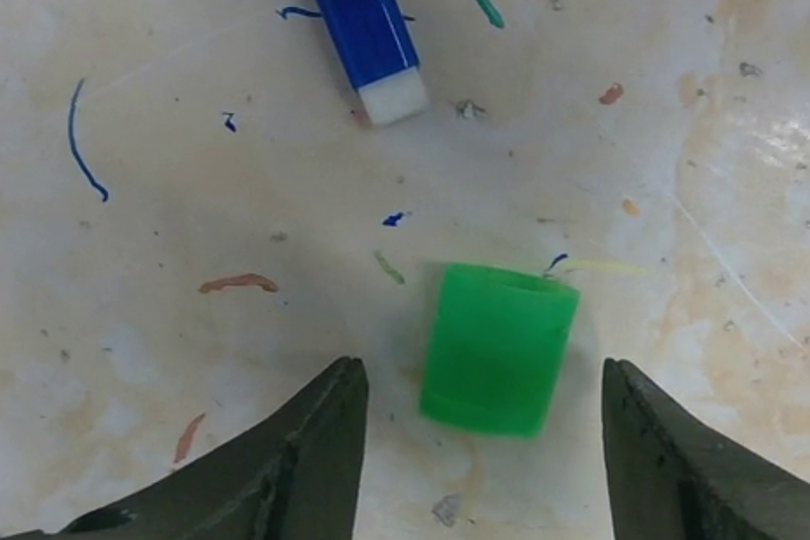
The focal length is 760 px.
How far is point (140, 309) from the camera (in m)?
0.146
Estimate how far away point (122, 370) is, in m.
0.149
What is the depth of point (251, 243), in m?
0.146
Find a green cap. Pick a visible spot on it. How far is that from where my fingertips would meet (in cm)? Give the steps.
Where the fingertips would meet: at (484, 380), depth ≈ 14.9 cm
Green cap: at (506, 309), depth ≈ 14.0 cm
Forward = object depth - fingertip depth = 14.0 - 14.9 = -0.9 cm
Right of the fingertips ≈ 0.4 cm
Down from the fingertips ≈ -1.4 cm
Distance = √(forward² + right² + down²) = √((-0.9)² + 0.4² + (-1.4)²) = 1.7 cm
